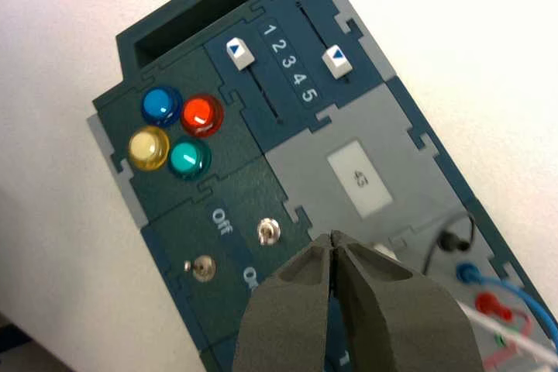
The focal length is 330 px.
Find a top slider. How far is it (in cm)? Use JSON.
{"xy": [337, 63], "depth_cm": 21.8}
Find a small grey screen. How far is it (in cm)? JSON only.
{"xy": [361, 178], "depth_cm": 22.5}
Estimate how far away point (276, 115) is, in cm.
23.6
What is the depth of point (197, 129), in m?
0.236
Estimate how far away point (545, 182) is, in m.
0.289
